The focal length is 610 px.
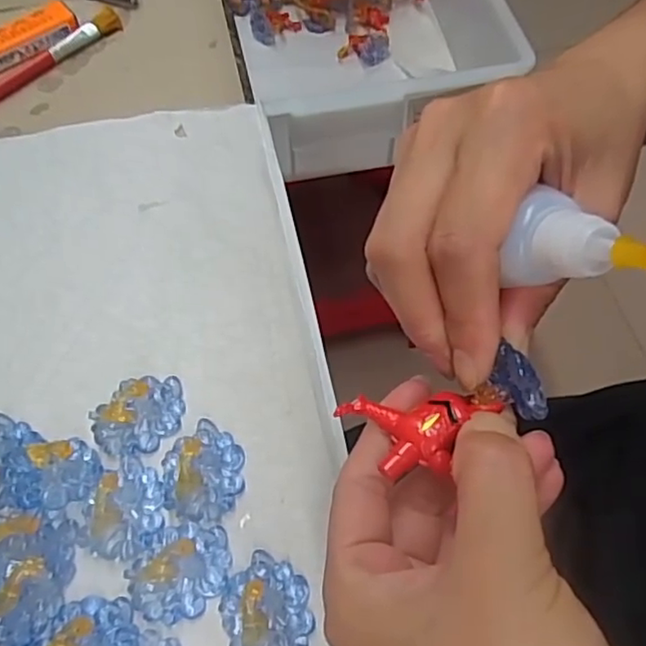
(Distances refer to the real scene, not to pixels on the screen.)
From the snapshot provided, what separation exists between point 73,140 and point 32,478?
188 millimetres

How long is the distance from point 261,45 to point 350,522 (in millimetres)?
691

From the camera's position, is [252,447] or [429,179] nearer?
[429,179]

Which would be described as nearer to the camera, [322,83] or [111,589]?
[111,589]

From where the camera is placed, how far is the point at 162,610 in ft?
0.660

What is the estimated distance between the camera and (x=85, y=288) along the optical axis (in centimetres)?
27.6

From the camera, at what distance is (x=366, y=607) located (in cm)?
14.6

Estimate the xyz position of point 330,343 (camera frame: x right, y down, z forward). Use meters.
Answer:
(0.011, 0.037, 1.038)

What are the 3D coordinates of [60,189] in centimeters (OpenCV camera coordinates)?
(-13.2, -6.6, 30.5)

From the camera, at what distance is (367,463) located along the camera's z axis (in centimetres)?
18.2

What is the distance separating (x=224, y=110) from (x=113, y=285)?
12.0cm

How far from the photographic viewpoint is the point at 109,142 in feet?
1.058

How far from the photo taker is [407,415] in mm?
182

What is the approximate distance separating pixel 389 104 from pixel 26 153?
320mm

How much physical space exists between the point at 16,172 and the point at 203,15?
0.153m

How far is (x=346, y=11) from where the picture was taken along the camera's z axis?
75.7cm

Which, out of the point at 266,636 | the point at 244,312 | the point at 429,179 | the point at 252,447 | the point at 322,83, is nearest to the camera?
the point at 429,179

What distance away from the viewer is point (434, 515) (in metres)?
0.184

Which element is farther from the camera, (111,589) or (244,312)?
(244,312)

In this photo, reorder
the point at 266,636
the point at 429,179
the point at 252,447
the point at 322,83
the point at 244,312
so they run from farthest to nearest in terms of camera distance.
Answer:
the point at 322,83, the point at 244,312, the point at 252,447, the point at 266,636, the point at 429,179

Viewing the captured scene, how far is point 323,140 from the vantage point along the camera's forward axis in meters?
0.566

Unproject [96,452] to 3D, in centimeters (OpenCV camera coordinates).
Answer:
(-8.9, 5.1, 23.0)

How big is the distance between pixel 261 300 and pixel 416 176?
114 millimetres
